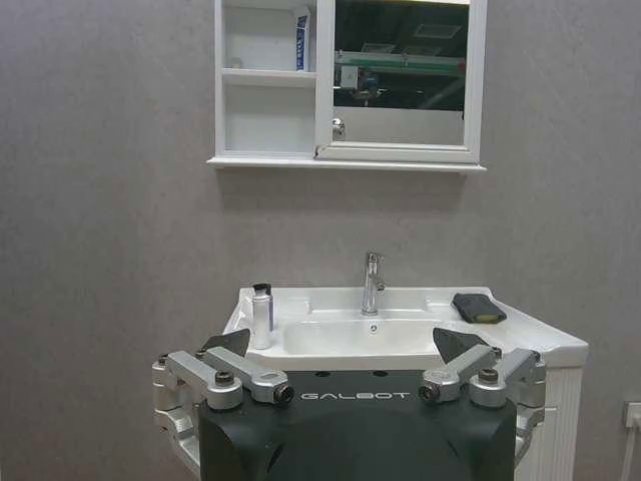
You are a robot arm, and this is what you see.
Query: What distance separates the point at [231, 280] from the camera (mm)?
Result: Its depth is about 1163mm.
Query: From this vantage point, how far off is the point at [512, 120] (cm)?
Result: The depth is 118.4cm.
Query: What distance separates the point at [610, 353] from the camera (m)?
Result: It's about 1.289m away.
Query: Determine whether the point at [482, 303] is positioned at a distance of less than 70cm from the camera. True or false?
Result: false
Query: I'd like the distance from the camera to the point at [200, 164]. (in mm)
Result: 1117mm or so.
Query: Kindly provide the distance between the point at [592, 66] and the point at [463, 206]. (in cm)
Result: Looks like 57.4cm.
